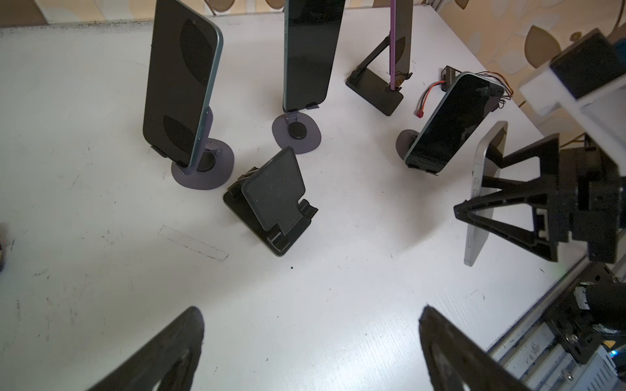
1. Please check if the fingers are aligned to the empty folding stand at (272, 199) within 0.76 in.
No.
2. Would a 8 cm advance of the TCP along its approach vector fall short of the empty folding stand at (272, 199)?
Yes.
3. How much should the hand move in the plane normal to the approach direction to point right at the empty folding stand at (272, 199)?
Left: 1.6 in and down: 0.9 in.
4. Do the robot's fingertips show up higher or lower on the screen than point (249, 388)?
Higher.
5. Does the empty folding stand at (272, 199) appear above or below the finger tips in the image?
Above.
